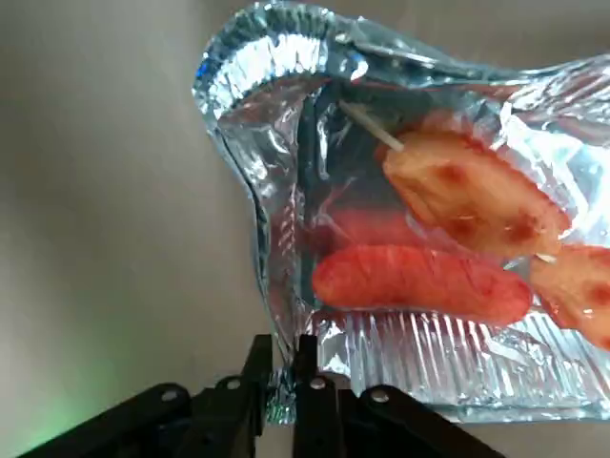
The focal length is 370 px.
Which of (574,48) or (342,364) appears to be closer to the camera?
(574,48)

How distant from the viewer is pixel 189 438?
0.078m

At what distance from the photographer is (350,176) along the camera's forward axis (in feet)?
0.497

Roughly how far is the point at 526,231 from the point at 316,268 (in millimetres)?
81

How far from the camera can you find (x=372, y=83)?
0.110 meters

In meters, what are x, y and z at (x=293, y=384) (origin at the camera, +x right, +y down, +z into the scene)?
(-0.005, 0.054, 0.132)

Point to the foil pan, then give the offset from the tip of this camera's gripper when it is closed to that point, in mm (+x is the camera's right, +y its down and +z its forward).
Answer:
(447, 381), offset (75, 19, 18)

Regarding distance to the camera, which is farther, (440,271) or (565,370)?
(565,370)

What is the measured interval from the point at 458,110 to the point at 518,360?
12.6 cm

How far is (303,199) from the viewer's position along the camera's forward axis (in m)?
0.155

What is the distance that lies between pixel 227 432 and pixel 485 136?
0.399 ft

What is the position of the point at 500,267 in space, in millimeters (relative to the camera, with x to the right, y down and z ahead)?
(80, 14, 151)

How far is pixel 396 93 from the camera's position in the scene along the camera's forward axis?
0.413 ft

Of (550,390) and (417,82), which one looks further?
(550,390)

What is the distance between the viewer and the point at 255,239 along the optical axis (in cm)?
15.0

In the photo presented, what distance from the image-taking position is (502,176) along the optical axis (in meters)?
0.125

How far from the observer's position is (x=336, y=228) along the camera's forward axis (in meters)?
0.157

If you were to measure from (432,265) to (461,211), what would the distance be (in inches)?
1.03
